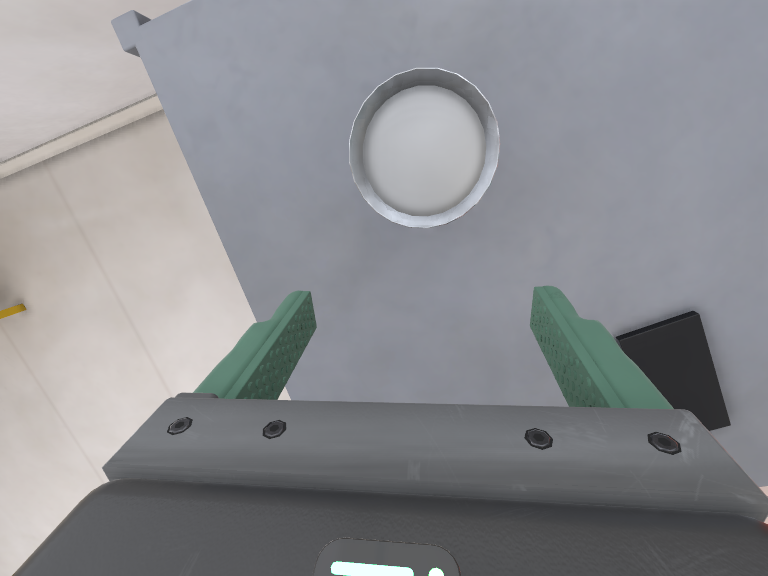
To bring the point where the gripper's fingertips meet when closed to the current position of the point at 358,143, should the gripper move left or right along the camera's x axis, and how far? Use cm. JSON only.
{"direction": "left", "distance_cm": 3.0}

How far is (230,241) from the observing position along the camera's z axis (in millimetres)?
338

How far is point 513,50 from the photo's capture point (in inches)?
10.37

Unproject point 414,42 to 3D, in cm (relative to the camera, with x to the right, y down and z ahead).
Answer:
(2.3, -18.5, 27.0)

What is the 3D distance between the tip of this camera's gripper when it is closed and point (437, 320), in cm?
17.9

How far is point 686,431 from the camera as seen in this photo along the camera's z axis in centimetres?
6.4

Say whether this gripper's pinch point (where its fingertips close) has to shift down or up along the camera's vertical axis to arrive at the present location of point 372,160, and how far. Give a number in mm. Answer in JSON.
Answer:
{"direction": "up", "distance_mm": 83}

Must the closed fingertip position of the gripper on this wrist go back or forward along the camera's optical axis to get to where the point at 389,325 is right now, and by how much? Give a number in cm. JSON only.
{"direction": "forward", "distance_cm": 18.2}

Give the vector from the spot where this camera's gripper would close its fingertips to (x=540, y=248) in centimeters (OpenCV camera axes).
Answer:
(11.8, -4.3, 14.2)

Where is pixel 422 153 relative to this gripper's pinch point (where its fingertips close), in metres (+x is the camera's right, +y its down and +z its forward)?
(0.006, -0.085, 0.040)

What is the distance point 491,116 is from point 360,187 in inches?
3.02

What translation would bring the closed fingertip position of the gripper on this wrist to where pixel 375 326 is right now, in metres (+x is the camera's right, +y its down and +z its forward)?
(-0.024, 0.028, 0.184)

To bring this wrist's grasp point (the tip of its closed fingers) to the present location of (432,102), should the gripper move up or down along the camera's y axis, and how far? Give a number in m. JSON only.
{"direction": "up", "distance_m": 0.110}

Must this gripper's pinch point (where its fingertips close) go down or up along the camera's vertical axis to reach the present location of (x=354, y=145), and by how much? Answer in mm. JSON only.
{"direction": "up", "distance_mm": 87}

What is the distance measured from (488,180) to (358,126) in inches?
2.99

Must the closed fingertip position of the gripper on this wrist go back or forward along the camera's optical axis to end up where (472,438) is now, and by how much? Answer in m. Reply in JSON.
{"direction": "back", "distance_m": 0.097}

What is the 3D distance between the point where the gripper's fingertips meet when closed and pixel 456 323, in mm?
182

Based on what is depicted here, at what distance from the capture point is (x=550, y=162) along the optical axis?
28.4cm

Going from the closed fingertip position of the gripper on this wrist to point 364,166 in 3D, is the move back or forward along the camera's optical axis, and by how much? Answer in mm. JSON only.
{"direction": "forward", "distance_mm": 47}

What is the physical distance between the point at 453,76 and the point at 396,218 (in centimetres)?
7.6
